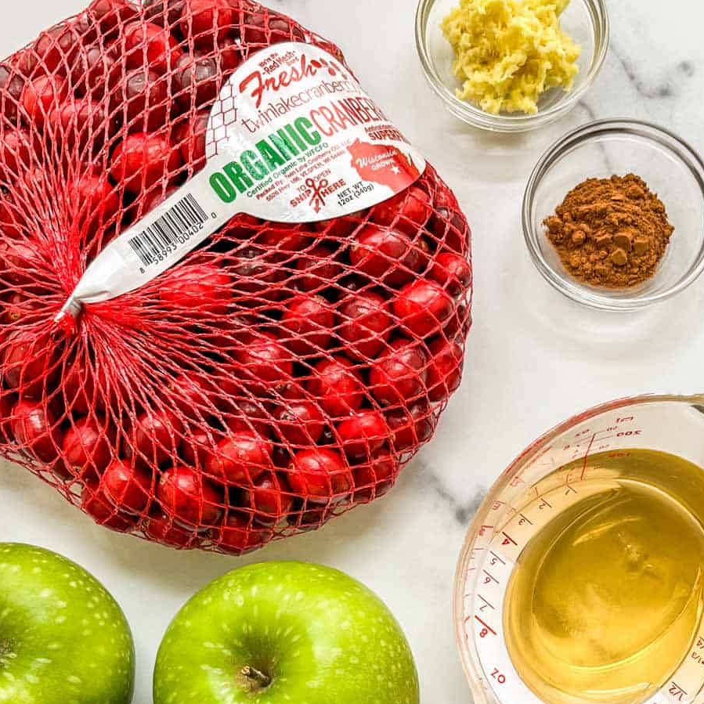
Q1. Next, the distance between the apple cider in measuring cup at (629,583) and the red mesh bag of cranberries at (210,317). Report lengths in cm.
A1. About 15.0 cm, straight-line.

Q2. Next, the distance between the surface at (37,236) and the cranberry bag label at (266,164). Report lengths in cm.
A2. About 7.2 cm, straight-line.

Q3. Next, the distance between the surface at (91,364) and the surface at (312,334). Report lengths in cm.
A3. About 6.7 cm, straight-line.

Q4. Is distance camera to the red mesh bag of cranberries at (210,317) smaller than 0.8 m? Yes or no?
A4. Yes.

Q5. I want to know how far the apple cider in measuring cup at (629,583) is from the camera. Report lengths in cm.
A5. I'd say 54.4 cm.

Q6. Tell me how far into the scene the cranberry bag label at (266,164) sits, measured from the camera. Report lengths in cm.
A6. The cranberry bag label at (266,164) sits about 52.8 cm away.

